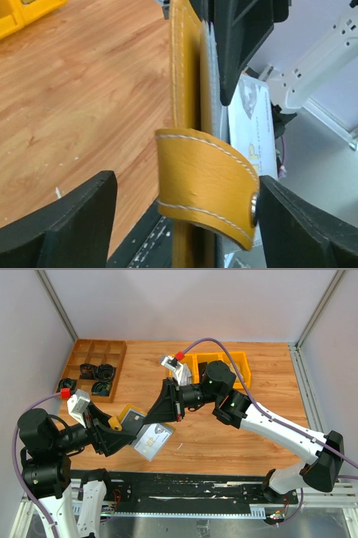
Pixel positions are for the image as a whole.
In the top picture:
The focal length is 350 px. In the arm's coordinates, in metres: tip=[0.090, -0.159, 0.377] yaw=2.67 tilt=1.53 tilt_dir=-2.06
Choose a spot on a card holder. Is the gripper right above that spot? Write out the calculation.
Card holder: at (202, 187)
Spot straight below the gripper: (182, 169)
Error right in the image: about -0.006 m (measured parallel to the ground, though from here the point appears right of the landing spot)
Error up in the image: about -0.024 m
Image right, in the arm's axes = (cos(yaw), sin(yaw)) = (cos(2.67), sin(2.67)) = (-0.891, 0.454)
Image up, in the arm's axes = (-sin(yaw), cos(yaw)) = (-0.454, -0.891)
Move = error right * image right + error up * image up = -0.006 * (-0.891, 0.454) + (-0.024) * (-0.454, -0.891) = (0.016, 0.019) m
Target = tip + move = (0.090, -0.159) + (0.016, 0.019) = (0.106, -0.140) m
Distance to move = sqrt(0.016^2 + 0.019^2) = 0.025 m
Lined up (within 0.02 m)? 0.025 >= 0.02, so no
